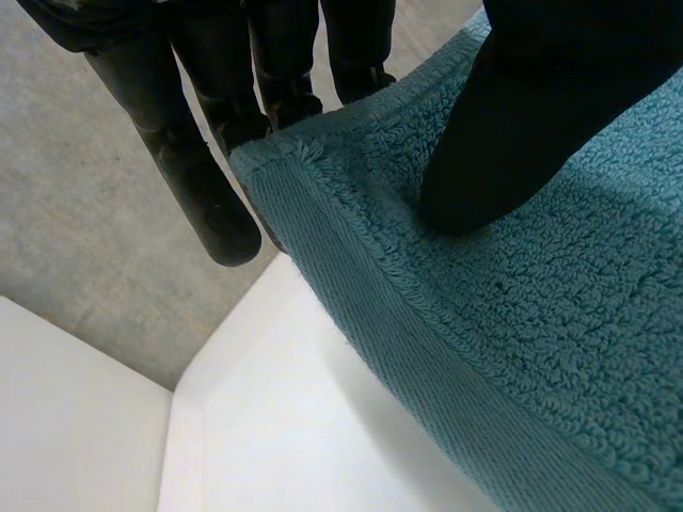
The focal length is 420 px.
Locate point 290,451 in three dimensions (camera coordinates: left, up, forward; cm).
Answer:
(3.2, -11.8, 25.5)

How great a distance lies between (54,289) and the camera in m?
0.493

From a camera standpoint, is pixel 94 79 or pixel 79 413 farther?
pixel 94 79

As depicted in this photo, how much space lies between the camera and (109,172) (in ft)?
1.591

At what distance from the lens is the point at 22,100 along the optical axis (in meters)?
0.446

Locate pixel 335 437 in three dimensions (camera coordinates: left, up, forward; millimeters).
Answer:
(4, -98, 230)

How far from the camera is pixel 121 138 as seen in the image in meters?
0.481

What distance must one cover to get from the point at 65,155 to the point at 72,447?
1.026ft

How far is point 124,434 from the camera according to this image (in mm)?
405

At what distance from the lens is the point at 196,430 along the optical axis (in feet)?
1.283

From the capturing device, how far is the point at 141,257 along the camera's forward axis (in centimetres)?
51.5

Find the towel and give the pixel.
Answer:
(512, 320)

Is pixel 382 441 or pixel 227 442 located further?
pixel 227 442

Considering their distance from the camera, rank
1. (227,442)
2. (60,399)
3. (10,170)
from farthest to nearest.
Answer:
(10,170) > (60,399) > (227,442)

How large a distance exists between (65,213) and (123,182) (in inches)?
2.86

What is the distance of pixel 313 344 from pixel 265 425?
0.222 ft

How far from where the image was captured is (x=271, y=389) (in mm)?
327

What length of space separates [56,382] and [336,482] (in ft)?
1.101
